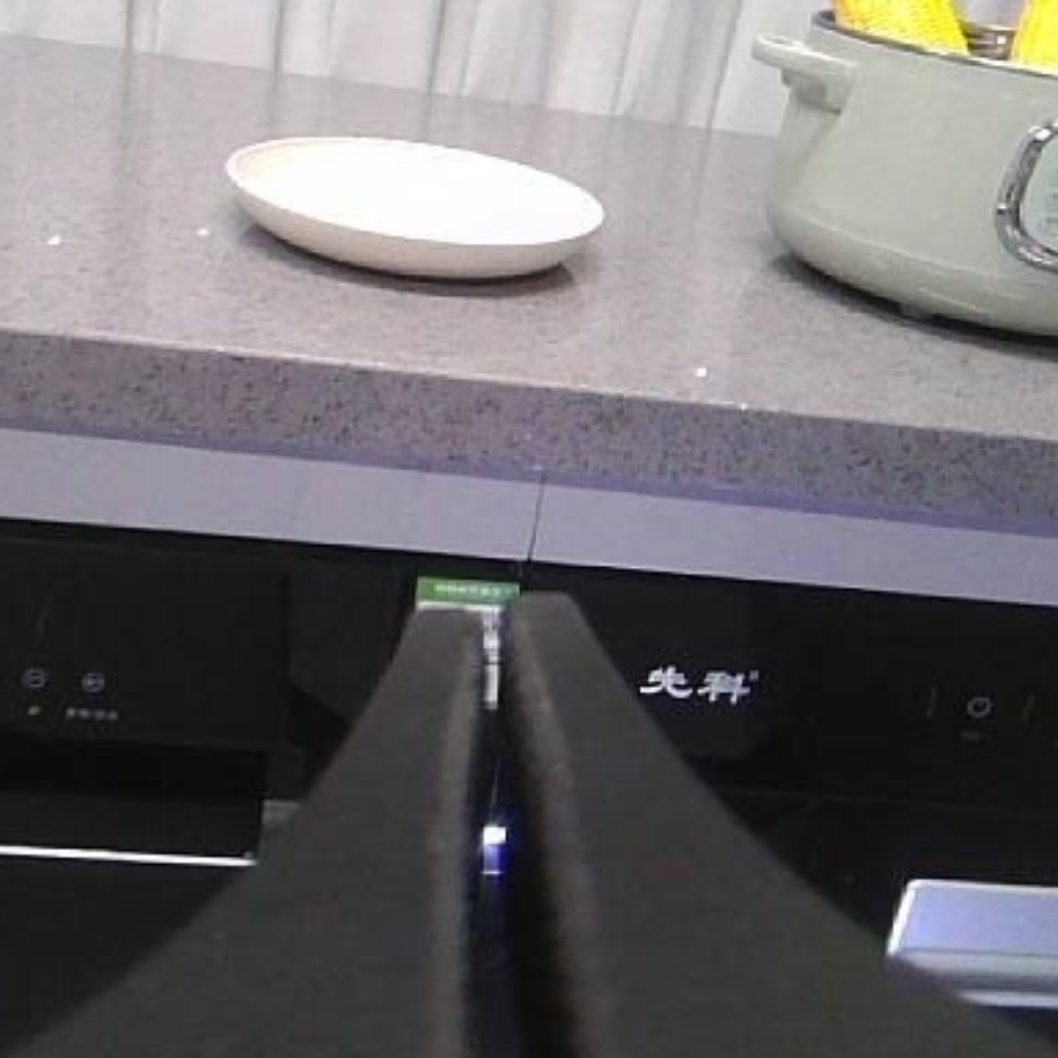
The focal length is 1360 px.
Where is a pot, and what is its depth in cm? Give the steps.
Location: (982, 188)
Edges: (977, 321), (1024, 67)
Apparent span = sqrt((1024 - 977)**2 + (321 - 67)**2) = 258 px
Actual span ~ 12.3 cm
Distance = focal length * actual span / apparent span = 1360 * 12.3 / 258 = 64.8 cm
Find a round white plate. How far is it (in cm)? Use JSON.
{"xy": [408, 207], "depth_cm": 75.4}
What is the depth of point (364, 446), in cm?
56.4
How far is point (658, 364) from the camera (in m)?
0.599
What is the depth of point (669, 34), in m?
1.146
